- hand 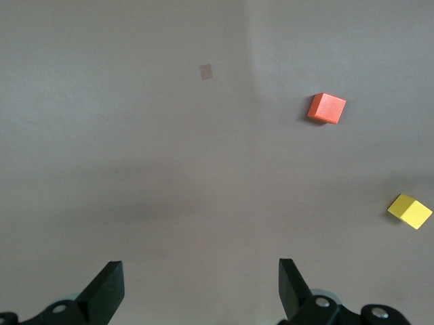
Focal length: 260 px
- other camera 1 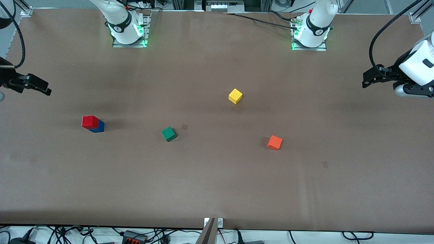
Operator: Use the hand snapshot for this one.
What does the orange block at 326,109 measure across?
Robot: 0.064m
